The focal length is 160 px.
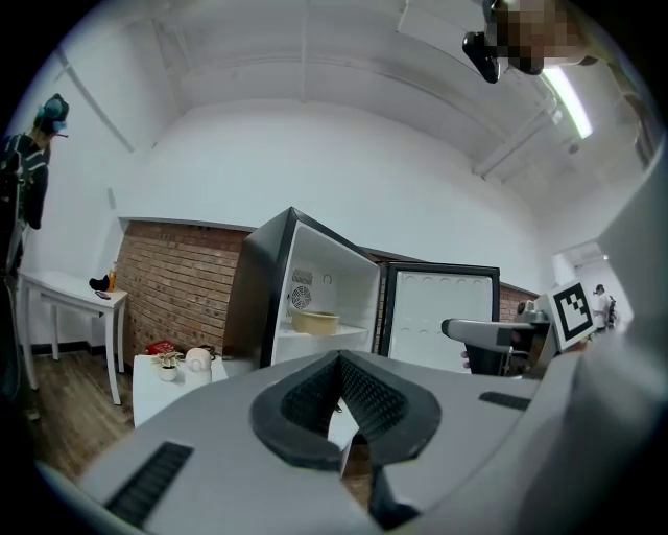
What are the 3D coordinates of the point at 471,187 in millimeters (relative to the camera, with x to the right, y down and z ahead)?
(1519, -901, 1311)

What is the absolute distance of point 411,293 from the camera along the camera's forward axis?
506mm

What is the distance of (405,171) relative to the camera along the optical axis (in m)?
1.171

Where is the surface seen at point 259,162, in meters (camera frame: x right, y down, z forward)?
(-0.579, -0.814, 1.008)

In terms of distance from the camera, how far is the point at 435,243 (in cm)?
109.3

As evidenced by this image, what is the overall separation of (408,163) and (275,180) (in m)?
1.162

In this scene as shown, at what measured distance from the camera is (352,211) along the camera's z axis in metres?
1.028

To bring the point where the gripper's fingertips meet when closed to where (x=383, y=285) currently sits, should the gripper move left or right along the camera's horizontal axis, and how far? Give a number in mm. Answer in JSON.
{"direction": "right", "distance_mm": 171}

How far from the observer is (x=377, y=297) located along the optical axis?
0.552 meters

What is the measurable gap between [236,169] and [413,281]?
1385 mm

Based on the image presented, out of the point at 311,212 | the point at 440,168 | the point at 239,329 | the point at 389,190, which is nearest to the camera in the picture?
the point at 239,329

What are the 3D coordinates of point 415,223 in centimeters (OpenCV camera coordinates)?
(61.4, -34.4, 109.2)

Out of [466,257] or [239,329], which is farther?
[466,257]

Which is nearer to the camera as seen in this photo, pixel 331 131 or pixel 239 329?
pixel 239 329

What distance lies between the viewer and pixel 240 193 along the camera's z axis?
0.948 metres

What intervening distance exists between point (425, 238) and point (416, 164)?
76.4cm

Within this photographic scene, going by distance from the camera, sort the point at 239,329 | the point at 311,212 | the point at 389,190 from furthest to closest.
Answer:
1. the point at 389,190
2. the point at 311,212
3. the point at 239,329

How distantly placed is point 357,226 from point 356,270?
503mm

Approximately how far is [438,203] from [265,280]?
148.6cm

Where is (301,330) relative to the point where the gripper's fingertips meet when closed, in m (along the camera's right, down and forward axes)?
(-0.086, 0.092, 0.237)

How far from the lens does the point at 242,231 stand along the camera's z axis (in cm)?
100.4

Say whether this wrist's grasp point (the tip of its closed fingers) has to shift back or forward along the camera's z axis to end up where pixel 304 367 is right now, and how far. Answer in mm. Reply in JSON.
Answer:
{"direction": "back", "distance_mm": 22}

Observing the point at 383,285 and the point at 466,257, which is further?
the point at 466,257

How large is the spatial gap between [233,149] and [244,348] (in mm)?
1521

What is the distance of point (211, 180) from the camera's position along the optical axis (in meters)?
0.937

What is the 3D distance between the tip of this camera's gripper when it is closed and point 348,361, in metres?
0.016

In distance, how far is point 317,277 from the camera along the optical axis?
62.6 cm
